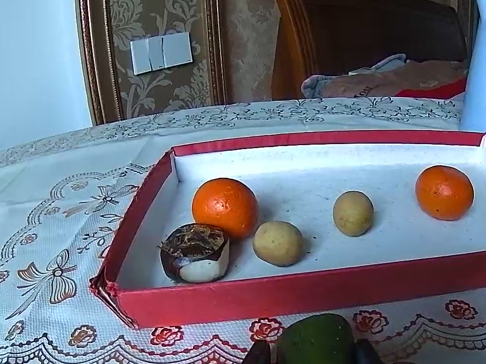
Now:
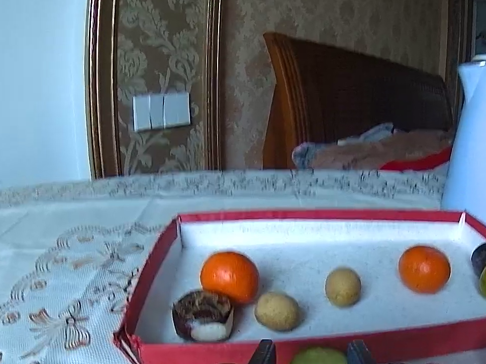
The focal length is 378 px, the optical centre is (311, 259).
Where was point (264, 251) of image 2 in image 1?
[265, 180]
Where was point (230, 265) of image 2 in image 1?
[223, 193]
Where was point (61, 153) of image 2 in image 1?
[59, 106]
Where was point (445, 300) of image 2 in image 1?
[468, 228]
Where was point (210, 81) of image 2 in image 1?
[210, 18]
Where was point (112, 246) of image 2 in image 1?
[106, 190]
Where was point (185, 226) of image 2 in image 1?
[179, 159]
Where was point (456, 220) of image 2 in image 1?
[477, 142]
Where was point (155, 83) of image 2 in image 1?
[152, 25]
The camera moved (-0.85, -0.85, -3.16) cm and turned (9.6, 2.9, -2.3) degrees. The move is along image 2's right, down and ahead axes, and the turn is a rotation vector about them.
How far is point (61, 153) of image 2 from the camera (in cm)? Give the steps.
In image 1: (59, 106)
Lens distortion: too large to triangulate
Depth: about 74.4 cm
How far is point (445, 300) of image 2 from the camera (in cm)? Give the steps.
In image 1: (468, 228)
Lens distortion: too large to triangulate
Depth: about 29.6 cm
